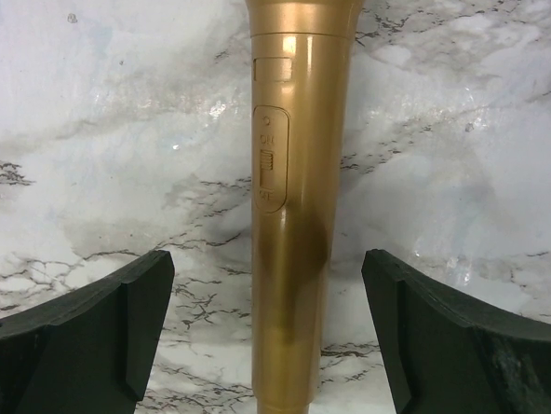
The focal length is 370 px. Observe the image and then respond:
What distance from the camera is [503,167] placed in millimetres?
149

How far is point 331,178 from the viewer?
0.130 metres

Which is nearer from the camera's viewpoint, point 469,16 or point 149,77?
point 469,16

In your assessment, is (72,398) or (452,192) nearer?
(72,398)

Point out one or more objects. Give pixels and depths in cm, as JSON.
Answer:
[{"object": "microphone", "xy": [294, 200], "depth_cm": 12.9}]

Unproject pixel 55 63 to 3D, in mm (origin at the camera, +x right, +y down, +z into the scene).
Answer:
(-100, -65, 167)

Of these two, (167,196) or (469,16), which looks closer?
(469,16)

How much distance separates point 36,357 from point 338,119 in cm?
10.4

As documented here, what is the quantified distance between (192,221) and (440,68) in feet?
0.415

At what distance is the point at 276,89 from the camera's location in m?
0.121

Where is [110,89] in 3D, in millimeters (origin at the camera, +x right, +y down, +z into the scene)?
(-75, -53, 166)

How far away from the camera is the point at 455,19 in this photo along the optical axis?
0.138 m

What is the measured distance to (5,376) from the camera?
0.203 ft

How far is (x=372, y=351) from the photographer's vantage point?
0.586 ft

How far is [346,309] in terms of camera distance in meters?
0.175

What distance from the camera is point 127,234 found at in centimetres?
18.3

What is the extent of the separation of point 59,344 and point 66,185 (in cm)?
12.7

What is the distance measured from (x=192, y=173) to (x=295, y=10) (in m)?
0.087
